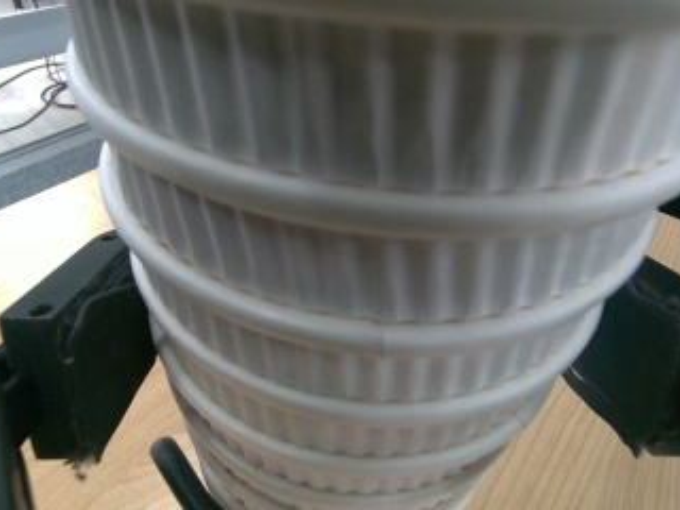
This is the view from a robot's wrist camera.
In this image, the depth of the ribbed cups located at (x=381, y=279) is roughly 0.044 metres.
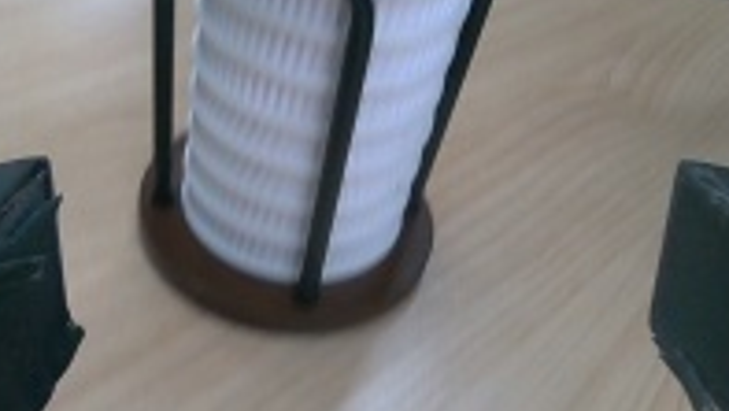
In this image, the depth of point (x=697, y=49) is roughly 0.489 metres.
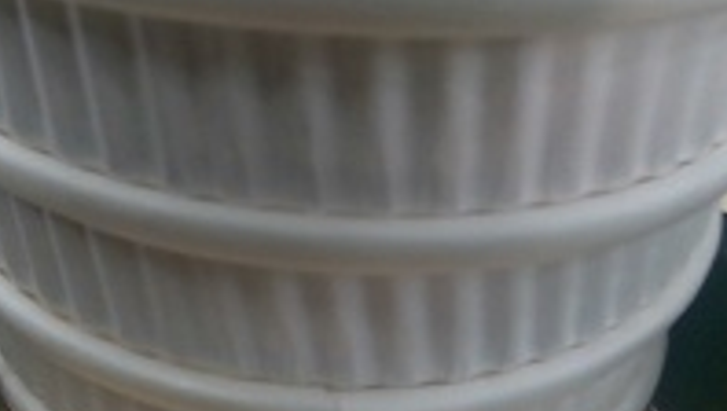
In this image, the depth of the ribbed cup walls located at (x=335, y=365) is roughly 0.055 metres.
